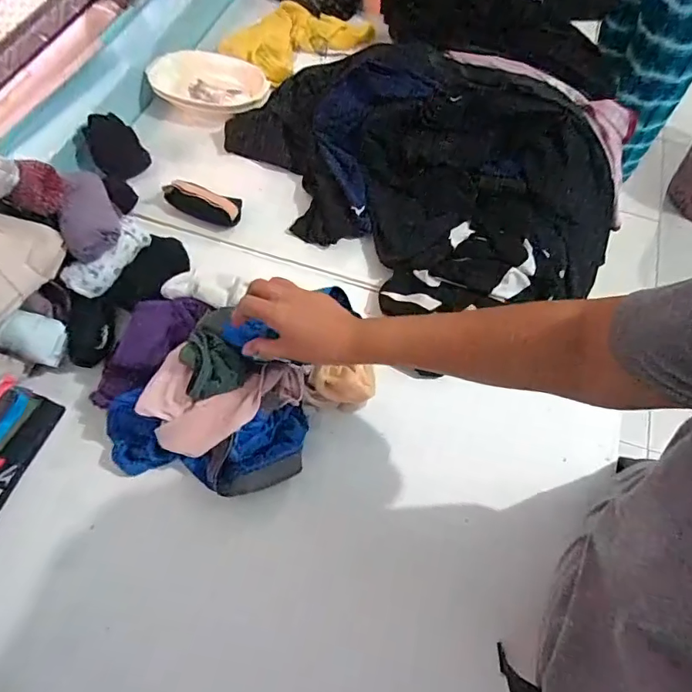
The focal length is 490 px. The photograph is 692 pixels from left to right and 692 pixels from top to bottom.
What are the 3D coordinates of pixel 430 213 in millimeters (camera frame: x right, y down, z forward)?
(124, -194, 690)

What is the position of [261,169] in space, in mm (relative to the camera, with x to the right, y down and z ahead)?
(-127, -274, 749)

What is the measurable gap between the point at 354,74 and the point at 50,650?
0.785m

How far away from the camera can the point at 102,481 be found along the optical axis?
56.6cm

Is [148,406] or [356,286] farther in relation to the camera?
[356,286]

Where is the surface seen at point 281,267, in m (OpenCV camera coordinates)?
(-0.086, -0.110, 0.675)

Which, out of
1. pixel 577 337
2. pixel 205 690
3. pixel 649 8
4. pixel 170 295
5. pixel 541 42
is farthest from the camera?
pixel 541 42

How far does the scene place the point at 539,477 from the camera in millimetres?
549

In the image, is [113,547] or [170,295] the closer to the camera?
[113,547]

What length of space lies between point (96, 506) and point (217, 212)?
15.66 inches

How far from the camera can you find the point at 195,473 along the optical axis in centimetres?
55.9

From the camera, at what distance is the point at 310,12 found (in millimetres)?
880

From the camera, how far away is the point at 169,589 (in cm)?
53.1

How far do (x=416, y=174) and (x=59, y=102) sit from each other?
1.763 feet

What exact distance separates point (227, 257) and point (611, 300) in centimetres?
49.7

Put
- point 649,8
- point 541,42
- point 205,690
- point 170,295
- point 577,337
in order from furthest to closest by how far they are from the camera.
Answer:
1. point 541,42
2. point 649,8
3. point 170,295
4. point 205,690
5. point 577,337

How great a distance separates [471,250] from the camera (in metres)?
0.637

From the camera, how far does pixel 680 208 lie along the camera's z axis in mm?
1468

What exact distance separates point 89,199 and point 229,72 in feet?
1.158

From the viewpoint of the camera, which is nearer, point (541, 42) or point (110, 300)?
point (110, 300)

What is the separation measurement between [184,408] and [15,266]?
0.235 m

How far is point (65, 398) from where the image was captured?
60.3 cm

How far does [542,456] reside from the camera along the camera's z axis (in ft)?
1.820
